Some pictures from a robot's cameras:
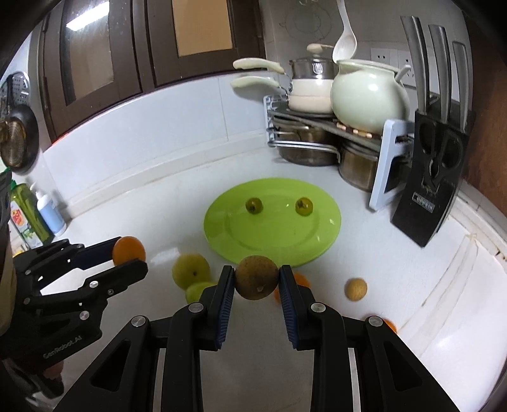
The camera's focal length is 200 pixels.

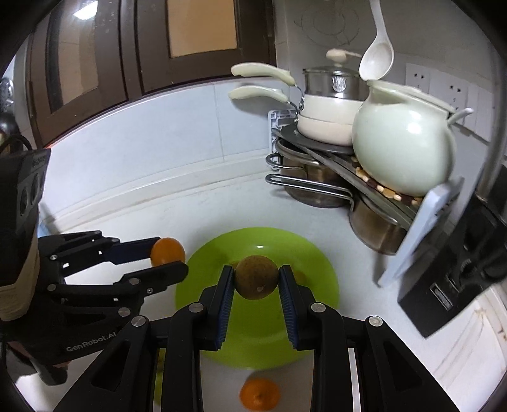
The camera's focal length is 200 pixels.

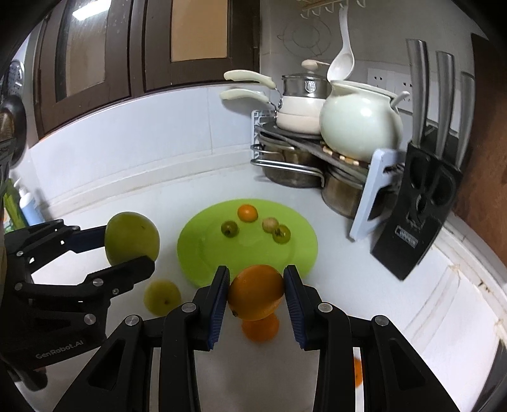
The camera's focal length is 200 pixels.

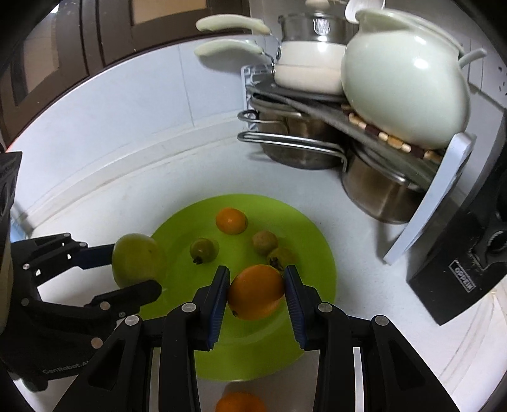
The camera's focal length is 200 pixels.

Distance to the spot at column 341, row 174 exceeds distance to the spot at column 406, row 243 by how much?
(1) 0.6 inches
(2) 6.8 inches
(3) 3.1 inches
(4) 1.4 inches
2
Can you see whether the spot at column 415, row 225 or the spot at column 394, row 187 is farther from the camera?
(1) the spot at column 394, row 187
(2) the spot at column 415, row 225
1
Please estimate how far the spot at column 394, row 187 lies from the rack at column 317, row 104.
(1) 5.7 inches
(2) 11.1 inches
1
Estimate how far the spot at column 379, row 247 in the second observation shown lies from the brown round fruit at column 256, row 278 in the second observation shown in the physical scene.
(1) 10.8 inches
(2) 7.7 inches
1
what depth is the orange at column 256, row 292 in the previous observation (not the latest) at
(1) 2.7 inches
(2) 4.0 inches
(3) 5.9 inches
2
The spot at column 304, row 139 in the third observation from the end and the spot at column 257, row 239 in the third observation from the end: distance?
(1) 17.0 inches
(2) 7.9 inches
2
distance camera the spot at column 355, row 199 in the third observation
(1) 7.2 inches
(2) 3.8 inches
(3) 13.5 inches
3
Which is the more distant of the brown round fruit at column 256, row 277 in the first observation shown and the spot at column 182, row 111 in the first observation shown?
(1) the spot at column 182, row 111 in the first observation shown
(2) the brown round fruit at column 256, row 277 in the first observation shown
1
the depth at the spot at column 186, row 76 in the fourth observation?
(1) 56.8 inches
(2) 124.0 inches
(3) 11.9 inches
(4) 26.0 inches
3
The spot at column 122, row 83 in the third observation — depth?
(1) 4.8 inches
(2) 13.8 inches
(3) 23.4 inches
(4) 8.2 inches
2
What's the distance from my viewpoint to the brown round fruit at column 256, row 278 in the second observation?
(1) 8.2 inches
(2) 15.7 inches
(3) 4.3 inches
3
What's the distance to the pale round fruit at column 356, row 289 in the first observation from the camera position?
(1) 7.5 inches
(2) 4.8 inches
1
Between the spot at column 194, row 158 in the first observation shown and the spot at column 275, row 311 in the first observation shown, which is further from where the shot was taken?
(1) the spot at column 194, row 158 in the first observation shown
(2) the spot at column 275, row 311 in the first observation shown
1
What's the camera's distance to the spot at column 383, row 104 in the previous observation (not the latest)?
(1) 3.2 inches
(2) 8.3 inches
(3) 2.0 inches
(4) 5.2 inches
2
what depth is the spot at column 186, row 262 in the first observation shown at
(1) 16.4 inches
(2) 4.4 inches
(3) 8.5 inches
3
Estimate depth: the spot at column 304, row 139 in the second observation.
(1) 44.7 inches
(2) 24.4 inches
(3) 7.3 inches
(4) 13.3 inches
4
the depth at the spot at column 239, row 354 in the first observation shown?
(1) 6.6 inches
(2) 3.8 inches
1
